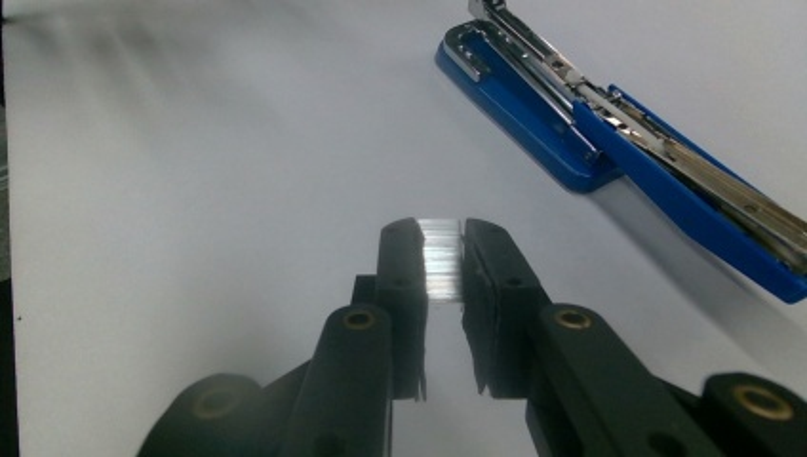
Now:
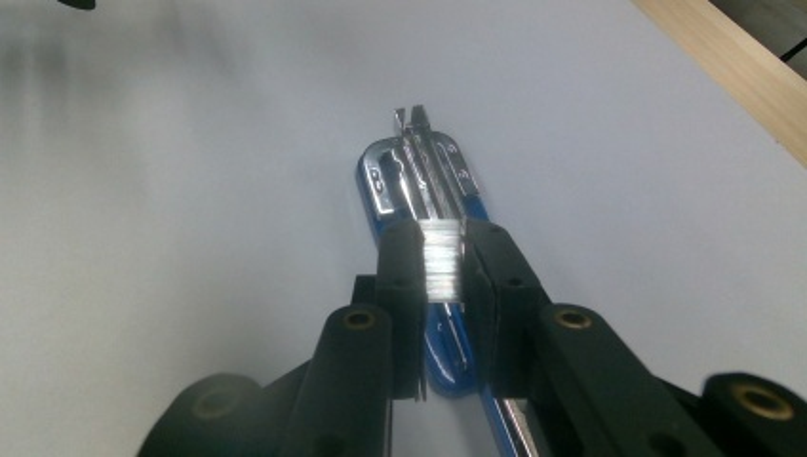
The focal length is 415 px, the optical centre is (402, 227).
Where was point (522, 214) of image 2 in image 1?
[584, 63]
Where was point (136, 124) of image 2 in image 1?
[235, 69]
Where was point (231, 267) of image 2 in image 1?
[366, 143]
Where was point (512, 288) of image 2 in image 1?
on the gripper
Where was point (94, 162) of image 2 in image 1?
[213, 101]
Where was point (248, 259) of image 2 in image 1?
[377, 135]
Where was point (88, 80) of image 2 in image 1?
[178, 49]
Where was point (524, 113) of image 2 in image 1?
out of view
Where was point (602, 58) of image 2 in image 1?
out of view
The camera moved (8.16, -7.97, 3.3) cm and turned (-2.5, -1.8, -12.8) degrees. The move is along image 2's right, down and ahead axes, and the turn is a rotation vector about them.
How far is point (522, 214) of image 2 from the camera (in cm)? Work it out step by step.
Same point in image 1: (584, 63)
Lens distortion: small
With the camera's turn undone = (584, 63) rotated by (2.5, 1.8, 12.8) degrees = (638, 87)
Parallax in y = 87 - 214 = -127 px
Pixels from centre = 87 - 227 = -140 px
Depth = (focal length * move down - pixels from centre * move ahead) / parallax = (415 * (-7.97) - (-140) * 3.3) / (-127) = (-3307.55 - (-462)) / (-127) = -2845.55 / (-127) = 22.4 cm
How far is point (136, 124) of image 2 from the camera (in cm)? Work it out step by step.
Same point in image 1: (235, 69)
Lens distortion: small
With the camera's turn undone = (235, 69) rotated by (2.5, 1.8, 12.8) degrees = (288, 18)
Parallax in x = 288 - 136 = 152 px
Pixels from centre = 288 - 402 = -114 px
Depth = (focal length * move right - pixels from centre * move ahead) / parallax = (415 * 8.16 - (-114) * 3.3) / 152 = (3386.4 - (-376.2)) / 152 = 3762.6 / 152 = 24.8 cm
